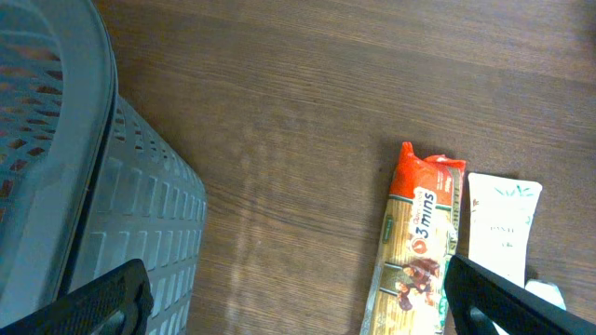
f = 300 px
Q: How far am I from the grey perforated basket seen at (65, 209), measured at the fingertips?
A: 7.1 centimetres
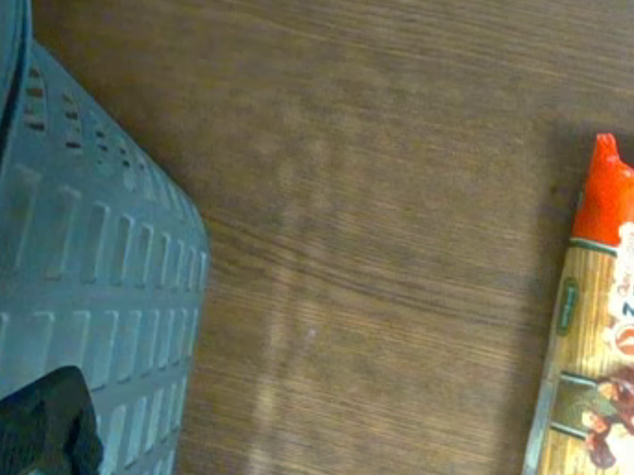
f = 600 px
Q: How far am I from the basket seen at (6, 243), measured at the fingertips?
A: 11.0 centimetres
